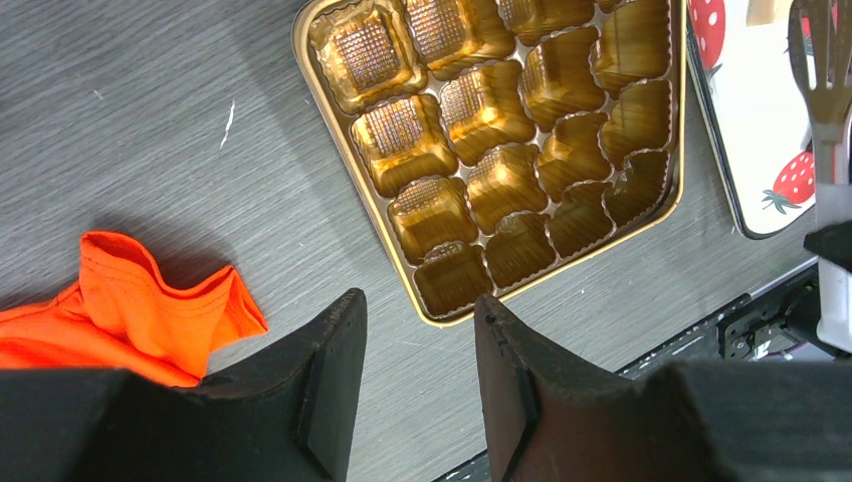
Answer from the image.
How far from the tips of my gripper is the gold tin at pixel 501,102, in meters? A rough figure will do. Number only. 0.14
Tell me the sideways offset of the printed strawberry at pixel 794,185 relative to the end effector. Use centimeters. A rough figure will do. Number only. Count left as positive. -33
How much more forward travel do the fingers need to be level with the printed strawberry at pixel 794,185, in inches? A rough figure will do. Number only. 8
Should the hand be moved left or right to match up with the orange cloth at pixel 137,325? left
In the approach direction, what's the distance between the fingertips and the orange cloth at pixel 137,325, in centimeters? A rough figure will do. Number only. 4
